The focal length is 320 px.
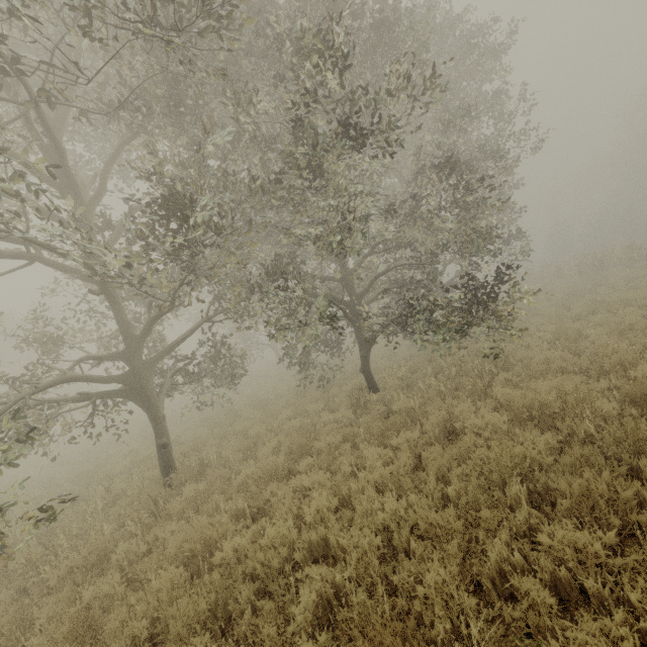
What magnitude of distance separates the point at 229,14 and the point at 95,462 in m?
15.6

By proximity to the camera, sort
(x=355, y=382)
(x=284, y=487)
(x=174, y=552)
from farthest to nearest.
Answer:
(x=355, y=382) > (x=284, y=487) > (x=174, y=552)

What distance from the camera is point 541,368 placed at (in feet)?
24.9

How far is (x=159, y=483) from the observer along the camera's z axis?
843 cm

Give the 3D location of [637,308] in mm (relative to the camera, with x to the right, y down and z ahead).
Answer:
(10075, -470, 10383)

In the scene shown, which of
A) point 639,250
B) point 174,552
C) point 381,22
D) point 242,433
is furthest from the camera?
point 639,250

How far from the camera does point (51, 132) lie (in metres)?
6.47

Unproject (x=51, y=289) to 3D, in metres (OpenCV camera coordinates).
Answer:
(-8.80, -1.09, 10.45)

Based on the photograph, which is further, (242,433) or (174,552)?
(242,433)

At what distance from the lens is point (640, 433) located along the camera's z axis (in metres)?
4.18

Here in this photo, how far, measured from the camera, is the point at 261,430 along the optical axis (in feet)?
32.9

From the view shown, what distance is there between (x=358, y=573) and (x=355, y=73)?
10640 millimetres

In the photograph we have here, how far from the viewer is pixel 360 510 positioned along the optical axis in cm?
448

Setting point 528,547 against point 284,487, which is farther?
point 284,487

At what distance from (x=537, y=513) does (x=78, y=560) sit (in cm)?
707

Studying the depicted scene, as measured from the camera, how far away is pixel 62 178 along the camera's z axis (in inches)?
306

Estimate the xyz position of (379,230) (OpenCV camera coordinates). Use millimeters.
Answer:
(1574, -2596, 9078)

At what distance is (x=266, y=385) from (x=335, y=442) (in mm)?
13560

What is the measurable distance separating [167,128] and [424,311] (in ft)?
23.8

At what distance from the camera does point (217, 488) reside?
23.0 feet

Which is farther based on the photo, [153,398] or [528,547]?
[153,398]

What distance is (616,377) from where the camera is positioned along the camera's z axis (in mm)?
6238

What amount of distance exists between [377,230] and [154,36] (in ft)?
21.2
